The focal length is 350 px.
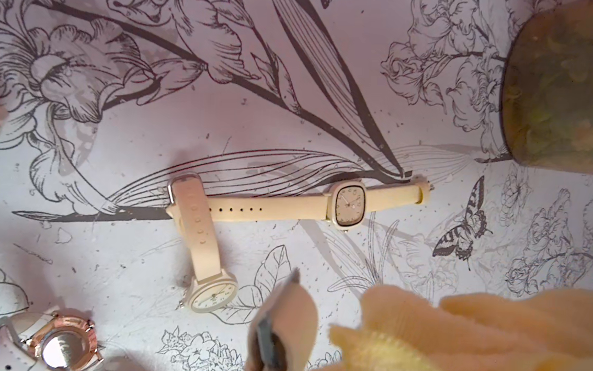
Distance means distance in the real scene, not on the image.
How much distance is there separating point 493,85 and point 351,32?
0.17 m

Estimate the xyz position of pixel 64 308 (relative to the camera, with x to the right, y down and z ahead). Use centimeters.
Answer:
(-12.4, 6.2, 17.5)

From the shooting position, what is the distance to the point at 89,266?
7.08 inches

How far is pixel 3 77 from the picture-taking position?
0.507ft

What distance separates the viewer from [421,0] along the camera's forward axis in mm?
289

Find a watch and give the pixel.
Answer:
[278, 337]

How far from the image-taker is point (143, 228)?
0.634 ft

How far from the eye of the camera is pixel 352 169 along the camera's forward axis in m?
0.27

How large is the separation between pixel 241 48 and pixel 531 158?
310 mm

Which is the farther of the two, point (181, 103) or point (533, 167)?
point (533, 167)

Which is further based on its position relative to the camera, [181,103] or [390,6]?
[390,6]

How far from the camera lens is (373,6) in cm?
26.4

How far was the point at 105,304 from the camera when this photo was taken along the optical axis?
186mm

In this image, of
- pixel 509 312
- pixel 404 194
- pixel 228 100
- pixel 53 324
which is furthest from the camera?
pixel 404 194

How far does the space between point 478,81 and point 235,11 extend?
0.24 m

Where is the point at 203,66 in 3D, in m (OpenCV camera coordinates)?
(-0.054, -0.063, 0.203)

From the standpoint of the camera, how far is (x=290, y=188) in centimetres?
24.3

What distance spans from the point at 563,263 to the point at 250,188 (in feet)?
1.54
